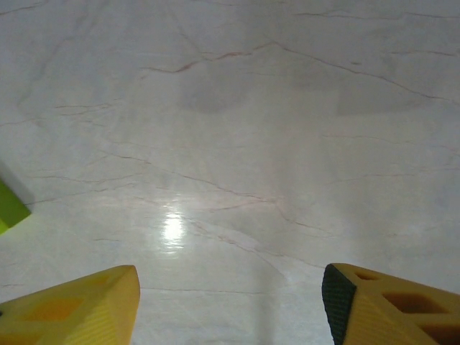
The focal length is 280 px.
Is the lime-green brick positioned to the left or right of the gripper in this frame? Left.
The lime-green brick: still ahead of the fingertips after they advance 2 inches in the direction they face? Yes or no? Yes.
